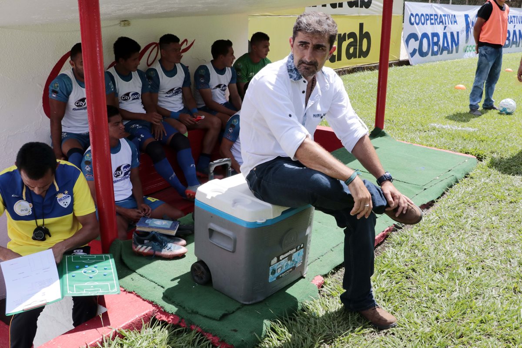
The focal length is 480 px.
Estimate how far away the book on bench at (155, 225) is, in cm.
346.9
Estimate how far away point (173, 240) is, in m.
3.518
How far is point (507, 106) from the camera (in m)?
7.906
